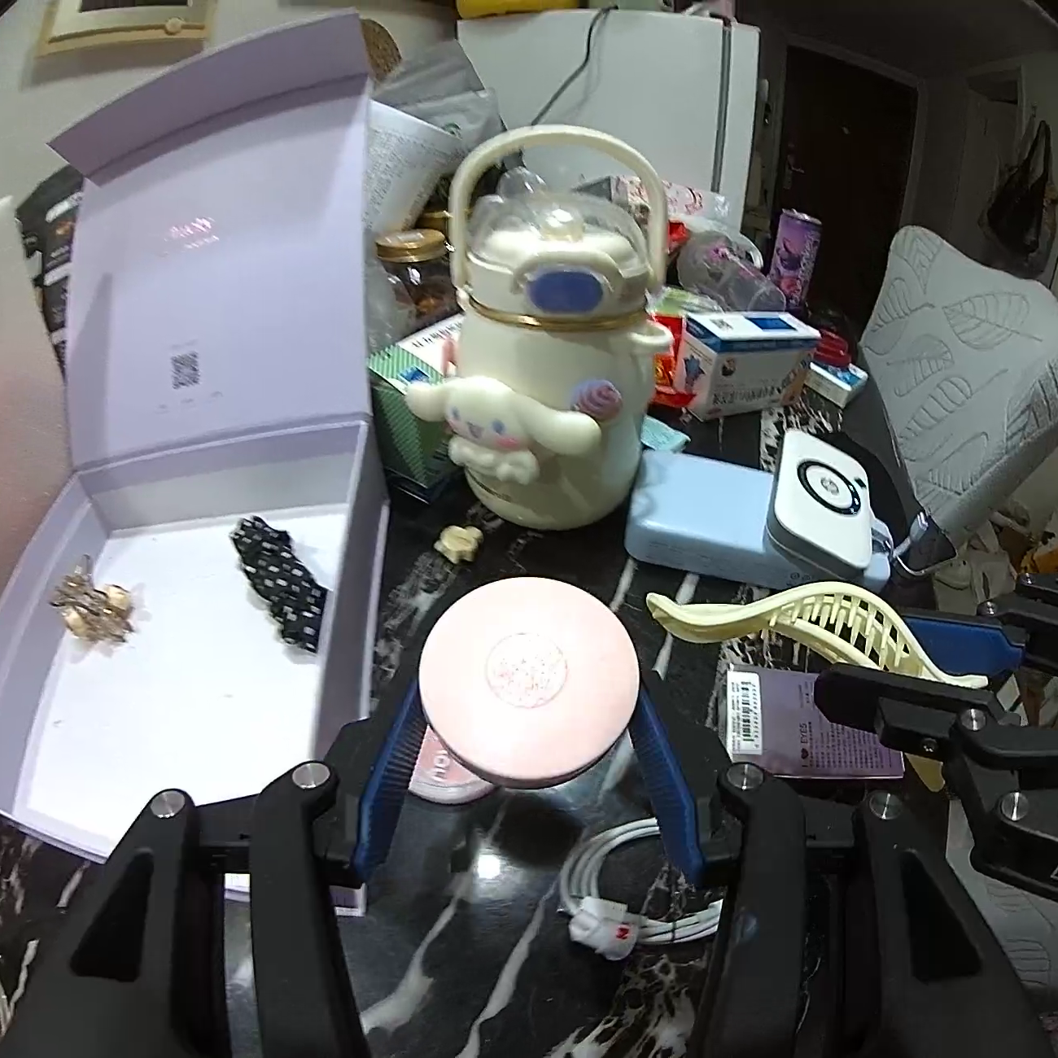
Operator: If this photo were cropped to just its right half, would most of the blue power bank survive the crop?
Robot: yes
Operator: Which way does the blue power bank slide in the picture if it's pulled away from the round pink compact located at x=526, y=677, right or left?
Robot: right
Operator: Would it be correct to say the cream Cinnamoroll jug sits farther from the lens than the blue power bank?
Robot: no
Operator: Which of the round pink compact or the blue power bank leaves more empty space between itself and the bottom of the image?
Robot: the blue power bank
